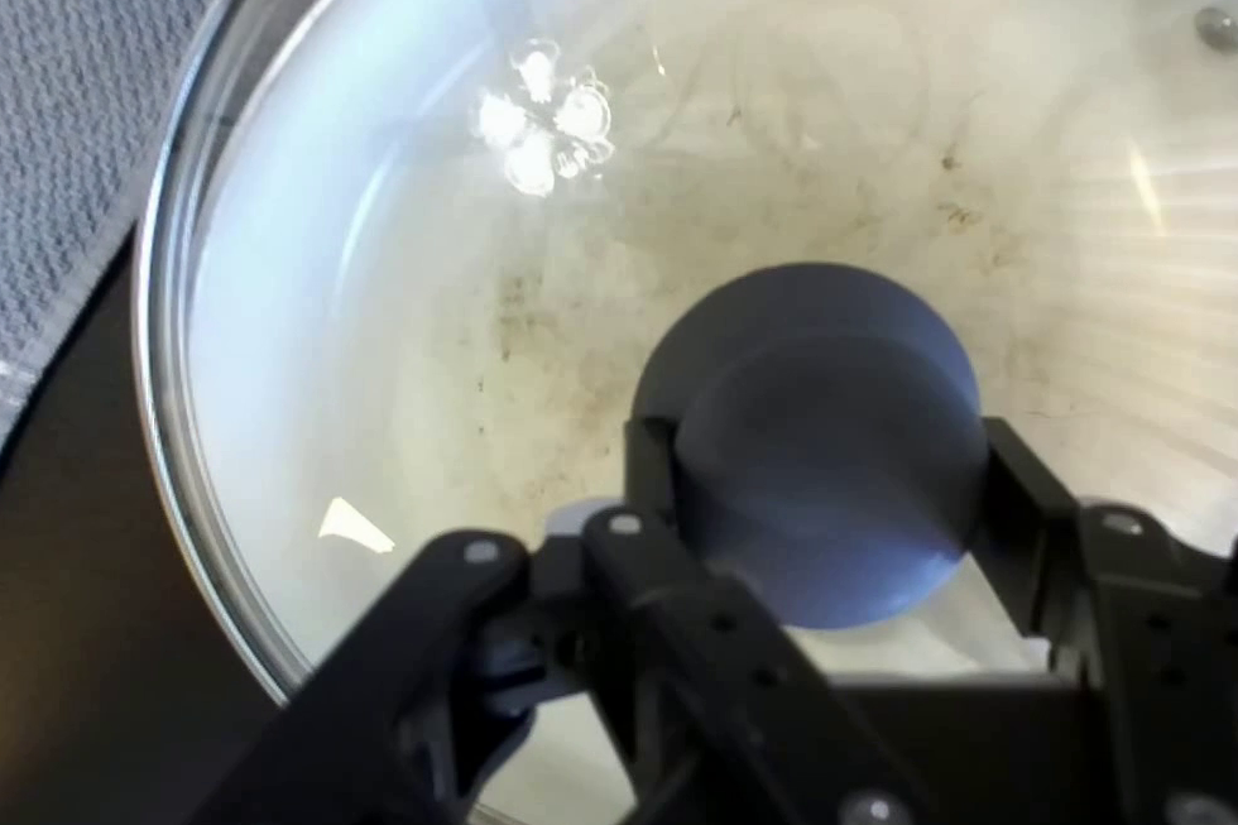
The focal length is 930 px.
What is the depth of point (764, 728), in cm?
8.1
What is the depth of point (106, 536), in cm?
28.2
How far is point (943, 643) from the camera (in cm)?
22.6
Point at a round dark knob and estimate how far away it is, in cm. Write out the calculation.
Position in the image: (828, 459)
Opposite edges: (676, 322), (966, 551)
Size in the image = √((966 − 676)² + (551 − 322)²) = 370 px
Actual size ≈ 6.3 cm
Depth = focal length × actual size ÷ size in the image = 930 × 6.3 ÷ 370 = 15.8 cm
